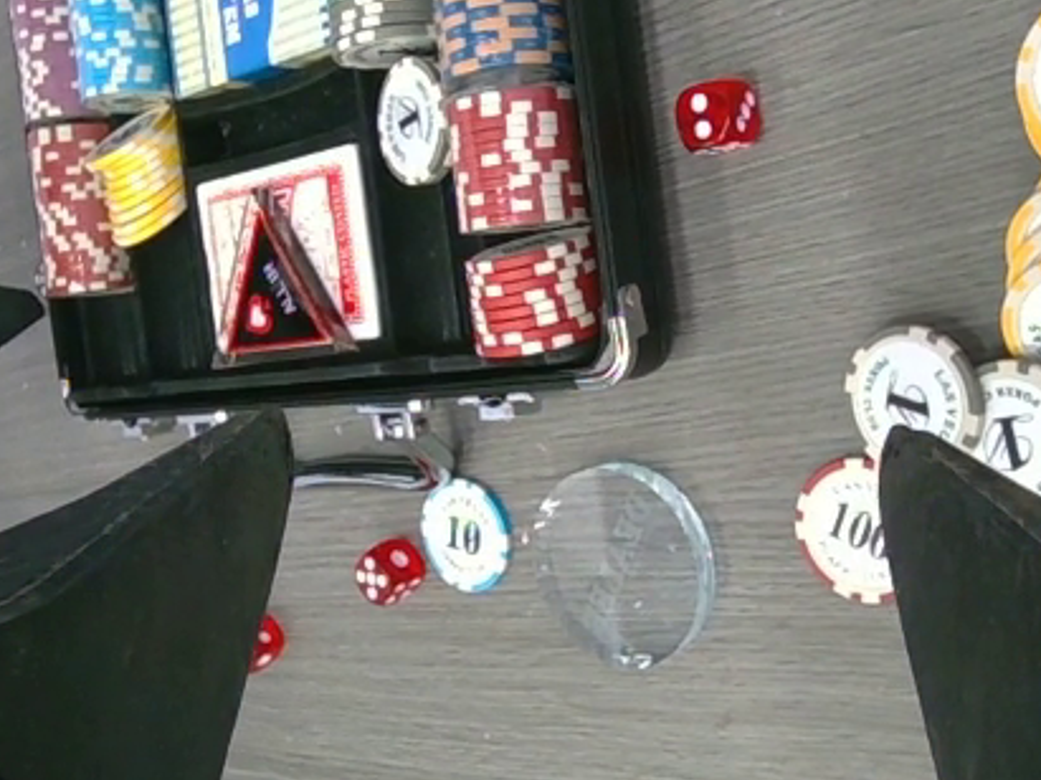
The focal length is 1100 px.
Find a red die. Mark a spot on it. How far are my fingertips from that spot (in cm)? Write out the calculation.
Where the fingertips would meet: at (576, 444), depth ≈ 14.9 cm
Red die: at (715, 107), depth ≈ 29.6 cm
Ahead = object depth - fingertip depth = 29.6 - 14.9 = 14.7 cm
Right of the fingertips ≈ 3.4 cm
Down from the fingertips ≈ -7.4 cm
Straight-line distance = sqrt(ahead^2 + right^2 + down^2) = sqrt(14.7^2 + 3.4^2 + (-7.4)^2) = 16.8 cm
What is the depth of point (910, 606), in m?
0.132
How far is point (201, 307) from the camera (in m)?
0.430
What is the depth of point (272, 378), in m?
0.380
